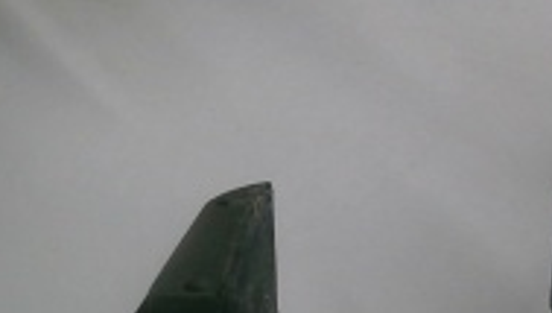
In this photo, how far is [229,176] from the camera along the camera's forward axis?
21.5 centimetres

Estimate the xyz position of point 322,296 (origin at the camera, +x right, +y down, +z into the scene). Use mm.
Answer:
(14, 41, 182)

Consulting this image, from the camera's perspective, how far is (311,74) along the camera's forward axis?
23.4 cm

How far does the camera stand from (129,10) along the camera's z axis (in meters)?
0.276

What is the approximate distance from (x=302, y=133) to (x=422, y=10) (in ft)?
0.231

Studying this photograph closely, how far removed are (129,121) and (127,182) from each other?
27 mm

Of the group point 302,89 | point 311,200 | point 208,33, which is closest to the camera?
point 311,200

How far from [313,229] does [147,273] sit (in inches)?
2.08

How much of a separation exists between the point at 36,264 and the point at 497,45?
6.80 inches

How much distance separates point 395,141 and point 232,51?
0.077 meters

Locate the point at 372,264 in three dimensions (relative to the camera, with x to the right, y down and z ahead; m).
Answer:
(0.029, 0.032, 0.184)

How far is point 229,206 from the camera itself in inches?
3.79

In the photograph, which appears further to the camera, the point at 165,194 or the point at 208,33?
the point at 208,33

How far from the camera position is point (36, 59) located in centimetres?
26.9

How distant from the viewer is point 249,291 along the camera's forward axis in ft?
0.279

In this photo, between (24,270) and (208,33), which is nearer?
(24,270)

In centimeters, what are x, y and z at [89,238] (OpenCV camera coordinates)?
(-5.9, 2.7, 21.3)

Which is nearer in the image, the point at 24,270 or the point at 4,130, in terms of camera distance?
the point at 24,270

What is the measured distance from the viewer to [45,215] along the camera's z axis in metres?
0.222

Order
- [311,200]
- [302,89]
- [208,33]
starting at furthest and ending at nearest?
[208,33] > [302,89] > [311,200]

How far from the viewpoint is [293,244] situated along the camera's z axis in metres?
0.194

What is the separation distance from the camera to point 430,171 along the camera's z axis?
19.9 centimetres

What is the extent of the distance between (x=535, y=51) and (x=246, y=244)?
0.171m
